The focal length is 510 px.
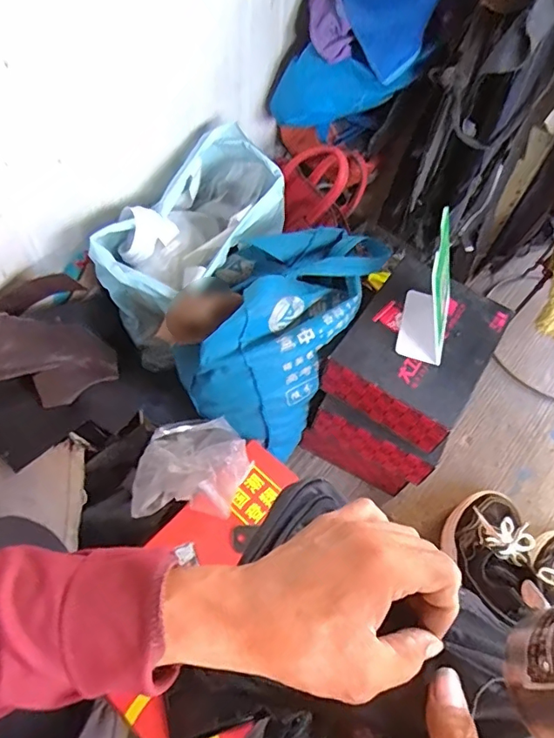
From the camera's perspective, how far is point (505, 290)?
0.99 m

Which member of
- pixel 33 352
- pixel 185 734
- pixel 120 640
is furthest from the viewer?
pixel 33 352

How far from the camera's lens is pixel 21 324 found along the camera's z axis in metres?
0.59

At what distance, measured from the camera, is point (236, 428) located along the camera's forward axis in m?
0.68

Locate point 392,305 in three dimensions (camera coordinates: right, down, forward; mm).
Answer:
(151, -84, 671)

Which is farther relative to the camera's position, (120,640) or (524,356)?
(524,356)

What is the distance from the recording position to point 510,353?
2.994ft

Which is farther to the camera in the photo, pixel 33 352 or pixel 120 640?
pixel 33 352

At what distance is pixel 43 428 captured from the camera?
58.3 centimetres

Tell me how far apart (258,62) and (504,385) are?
64.9cm

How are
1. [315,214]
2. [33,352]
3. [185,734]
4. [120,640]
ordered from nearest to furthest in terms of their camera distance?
[120,640], [185,734], [33,352], [315,214]

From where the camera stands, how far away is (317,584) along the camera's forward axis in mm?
265

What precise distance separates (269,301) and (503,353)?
0.52 metres

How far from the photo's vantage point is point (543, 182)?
2.459 feet

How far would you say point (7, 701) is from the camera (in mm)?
265

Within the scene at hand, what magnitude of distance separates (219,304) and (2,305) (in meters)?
0.26

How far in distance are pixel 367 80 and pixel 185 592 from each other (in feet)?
2.23

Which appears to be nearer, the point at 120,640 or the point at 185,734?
the point at 120,640

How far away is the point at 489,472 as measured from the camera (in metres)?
0.80

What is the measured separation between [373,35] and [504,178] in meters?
0.26

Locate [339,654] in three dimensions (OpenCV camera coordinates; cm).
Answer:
(3.1, 14.1, 25.4)

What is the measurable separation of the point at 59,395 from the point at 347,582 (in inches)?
17.82

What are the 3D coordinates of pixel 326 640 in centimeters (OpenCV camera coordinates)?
(2.4, 13.5, 25.5)
